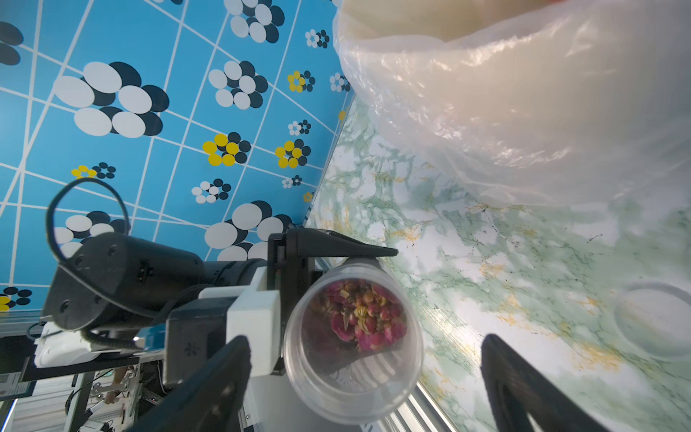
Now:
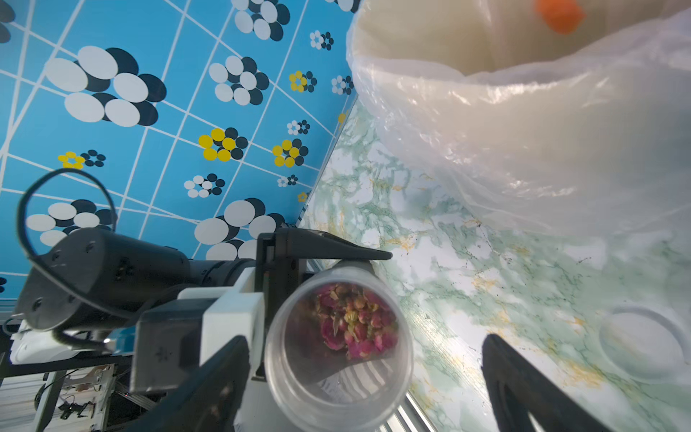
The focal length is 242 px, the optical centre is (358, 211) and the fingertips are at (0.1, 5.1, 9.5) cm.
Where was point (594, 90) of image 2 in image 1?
[577, 36]
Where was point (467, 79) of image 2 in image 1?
[447, 45]
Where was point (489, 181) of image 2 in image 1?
[481, 153]
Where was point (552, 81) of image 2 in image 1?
[532, 32]
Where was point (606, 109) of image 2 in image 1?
[592, 57]
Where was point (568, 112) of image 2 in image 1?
[552, 65]
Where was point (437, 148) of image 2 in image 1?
[426, 125]
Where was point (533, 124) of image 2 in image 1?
[517, 83]
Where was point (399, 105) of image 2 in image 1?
[385, 84]
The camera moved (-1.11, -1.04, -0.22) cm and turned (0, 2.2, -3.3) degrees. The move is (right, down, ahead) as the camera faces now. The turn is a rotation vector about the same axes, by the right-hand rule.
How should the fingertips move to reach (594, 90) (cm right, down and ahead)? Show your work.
Match in image 1: (577, 36)
Lens distortion: small
Without the rotation = (577, 36) rotated by (0, -2.2, 3.3) degrees = (570, 54)
Shift in y = 54 - 90 = -36 px
Pixels from centre = 54 - 211 = -157 px
Depth = (focal length · move down - pixels from centre · move ahead) / shift = (242 · (-1.04) - (-157) · (-0.22)) / (-36) = (-251.68 - 34.54) / (-36) = -286.22 / (-36) = 8.0 cm
Right of the camera ≈ 7.9 cm
Down from the camera ≈ -3.7 cm
Offset = (right, down, depth) - fingertips = (7.9, -3.7, 8.0) - (0.1, 5.1, 9.5) = (7.8, -8.8, -1.5) cm
Between the fingers? no
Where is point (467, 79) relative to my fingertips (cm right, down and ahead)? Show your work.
Match in image 1: (447, 45)
Lens distortion: small, but non-square pixels can throw off triangulation
Estimated depth ≈ 11.8 cm
Right of the camera ≈ 5.3 cm
Down from the camera ≈ -6.0 cm
Offset = (right, down, depth) - fingertips = (5.3, -6.0, 11.8) - (0.1, 5.1, 9.5) = (5.2, -11.1, 2.3) cm
Between the fingers? no
